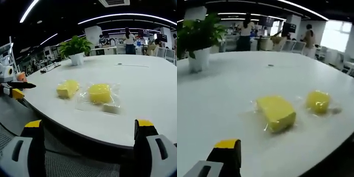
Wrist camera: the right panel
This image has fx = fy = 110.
the rounder block near (318,101)-the spot at (249,149) closer to camera: The spot at (249,149)
nearer of the rectangular block near (276,113) and the white table near (207,106): The rectangular block
estimated depth of the spot at (352,56): 345.9 centimeters
range the white table near (207,106) to the rectangular block near (276,113): 22.1 centimeters
